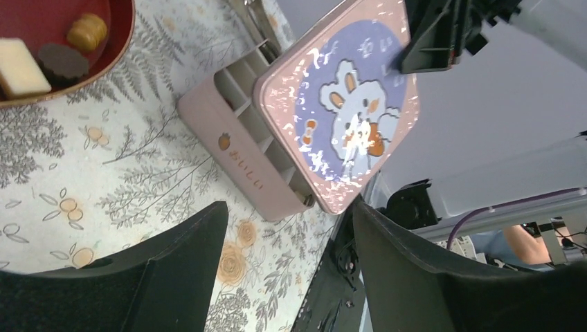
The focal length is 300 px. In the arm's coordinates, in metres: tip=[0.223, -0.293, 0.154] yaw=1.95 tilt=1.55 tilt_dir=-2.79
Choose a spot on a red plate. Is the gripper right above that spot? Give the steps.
Red plate: at (37, 22)
Going straight down, the gripper lands at: (139, 268)
Offset right in the image ≈ -0.136 m
Offset up in the image ≈ 0.143 m
Image right, in the arm's axes = (cos(yaw), sin(yaw)) = (cos(1.95), sin(1.95)) = (-0.370, 0.929)
Image up, in the arm's axes = (-sin(yaw), cos(yaw)) = (-0.929, -0.370)
Move = offset right × image right + offset up × image up = -0.136 × (-0.370, 0.929) + 0.143 × (-0.929, -0.370) = (-0.083, -0.179) m
Target = tip + move = (0.223, -0.293) + (-0.083, -0.179) = (0.140, -0.472) m
Length of the move = √((-0.083)² + (-0.179)²) = 0.197 m
Lined up (within 0.02 m)? 0.197 ≥ 0.02, so no
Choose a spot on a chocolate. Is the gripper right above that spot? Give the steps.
Chocolate: at (64, 63)
Going straight down, the gripper lands at: (139, 268)
Offset right in the image ≈ -0.108 m
Offset up in the image ≈ 0.109 m
Image right, in the arm's axes = (cos(yaw), sin(yaw)) = (cos(1.95), sin(1.95)) = (-0.370, 0.929)
Image up, in the arm's axes = (-sin(yaw), cos(yaw)) = (-0.929, -0.370)
Move = offset right × image right + offset up × image up = -0.108 × (-0.370, 0.929) + 0.109 × (-0.929, -0.370) = (-0.061, -0.141) m
Target = tip + move = (0.223, -0.293) + (-0.061, -0.141) = (0.162, -0.434) m
Length of the move = √((-0.061)² + (-0.141)²) = 0.154 m
Lined up (within 0.02 m)? 0.154 ≥ 0.02, so no
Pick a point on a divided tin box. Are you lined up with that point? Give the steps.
Divided tin box: at (300, 120)
Going straight down, the gripper lands at: (139, 268)
Offset right in the image ≈ 0.037 m
Offset up in the image ≈ 0.108 m
Image right, in the arm's axes = (cos(yaw), sin(yaw)) = (cos(1.95), sin(1.95)) = (-0.370, 0.929)
Image up, in the arm's axes = (-sin(yaw), cos(yaw)) = (-0.929, -0.370)
Move = offset right × image right + offset up × image up = 0.037 × (-0.370, 0.929) + 0.108 × (-0.929, -0.370) = (-0.114, -0.006) m
Target = tip + move = (0.223, -0.293) + (-0.114, -0.006) = (0.109, -0.299) m
Length of the move = √((-0.114)² + (-0.006)²) = 0.114 m
Lined up (within 0.02 m)? 0.114 ≥ 0.02, so no
